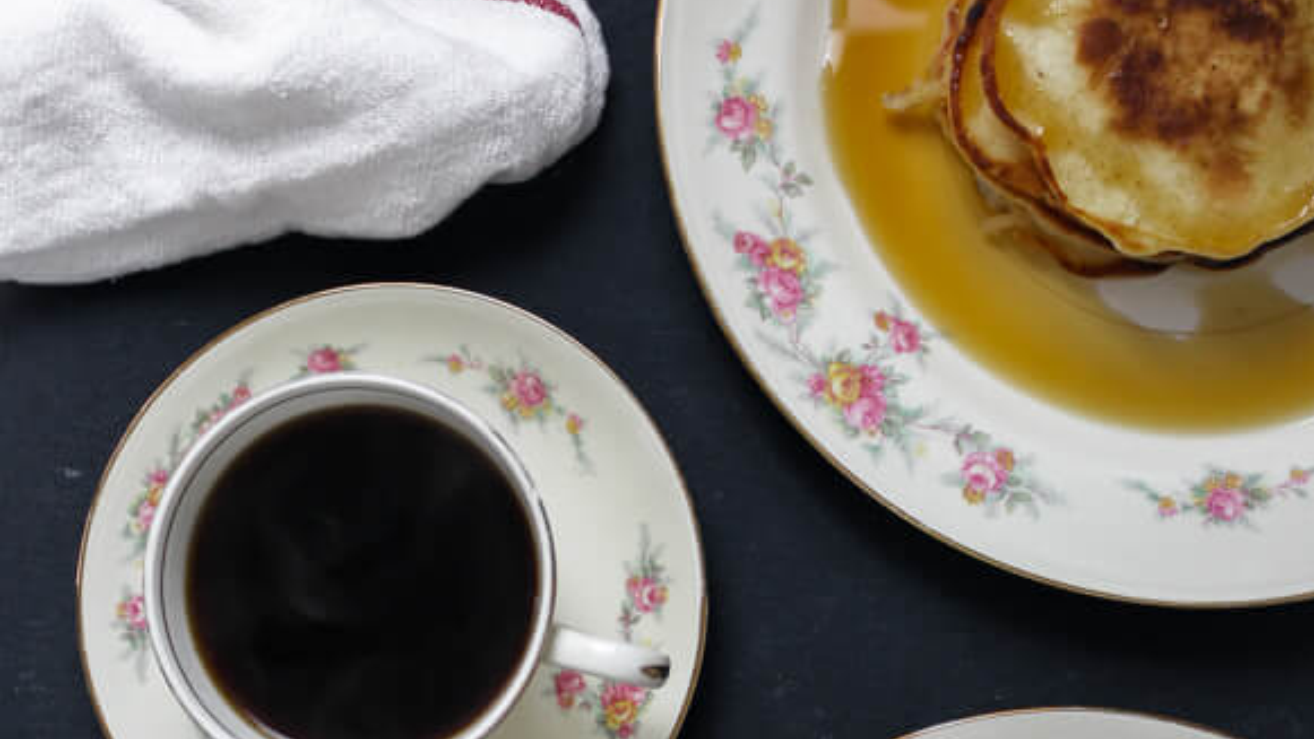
<question>Find the depth of the white teacup at (240, 722). Measure in centimeters.</question>
<answer>The depth is 61.7cm.</answer>
<question>What is the distance between the camera and the saucer at (557, 713) in centimeters?</question>
<answer>Looks like 64.6cm.</answer>
<question>Estimate depth: the coffee cup at (358, 581). Measure in centimeters.</question>
<answer>Estimated at 61.7cm.</answer>
